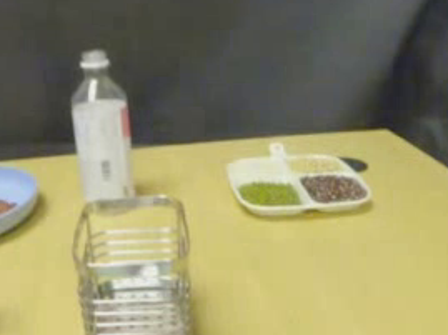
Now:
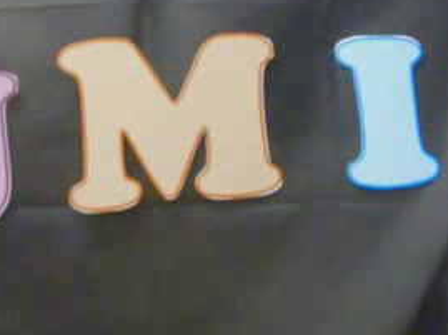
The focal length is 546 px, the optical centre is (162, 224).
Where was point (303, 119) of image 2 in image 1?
out of view
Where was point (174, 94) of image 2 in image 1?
out of view
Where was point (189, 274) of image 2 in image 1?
[155, 22]
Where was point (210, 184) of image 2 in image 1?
out of view
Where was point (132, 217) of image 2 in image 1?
out of view
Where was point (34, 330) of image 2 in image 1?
out of view
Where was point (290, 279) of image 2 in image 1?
[260, 28]
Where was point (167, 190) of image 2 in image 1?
out of view
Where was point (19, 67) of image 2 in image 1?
out of view
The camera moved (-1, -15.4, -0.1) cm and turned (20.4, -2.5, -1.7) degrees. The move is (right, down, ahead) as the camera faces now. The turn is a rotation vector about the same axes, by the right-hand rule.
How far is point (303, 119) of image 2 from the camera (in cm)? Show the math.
Same point in image 1: out of view, so can't triangulate
Depth by eye ≈ 87.6 cm
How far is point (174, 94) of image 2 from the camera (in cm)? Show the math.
Same point in image 1: out of view, so can't triangulate
Depth by eye ≈ 87.2 cm
